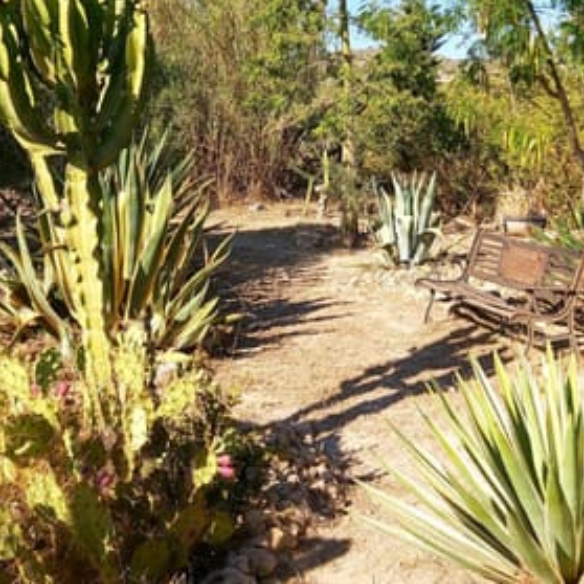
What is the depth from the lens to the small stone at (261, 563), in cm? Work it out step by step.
Edges: (248, 562), (279, 562)
Physical size across the line of sight: about 11.5 cm
Apparent size = 279 - 248 = 31 px
Focal length: about 720 px
Depth = focal length * physical size / apparent size = 720 * 11.5 / 31 = 267.1 cm
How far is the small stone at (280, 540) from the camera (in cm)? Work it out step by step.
Edges: (268, 540), (297, 540)
Physical size across the line of sight: about 11.2 cm
Apparent size = 297 - 268 = 29 px
Depth = focal length * physical size / apparent size = 720 * 11.2 / 29 = 278.1 cm
